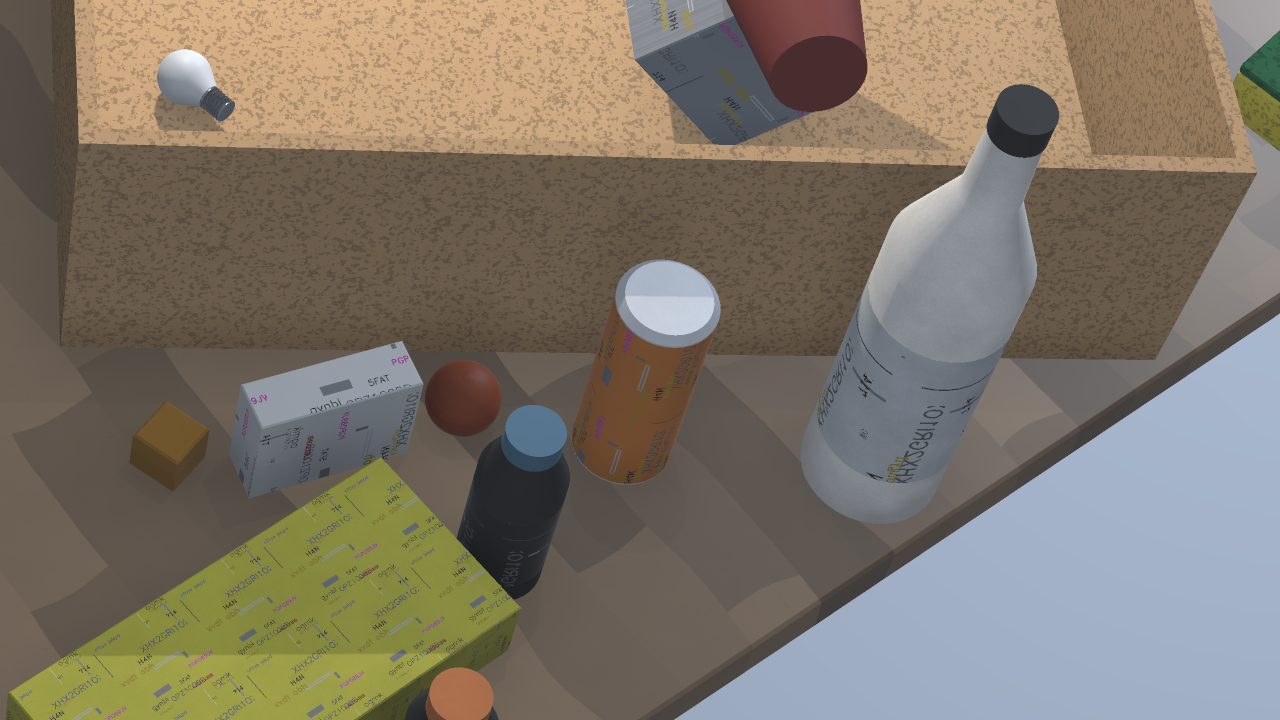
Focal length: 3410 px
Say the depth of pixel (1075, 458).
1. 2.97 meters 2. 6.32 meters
1
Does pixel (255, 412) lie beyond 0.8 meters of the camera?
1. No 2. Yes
2
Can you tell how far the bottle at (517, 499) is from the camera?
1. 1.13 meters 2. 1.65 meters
2
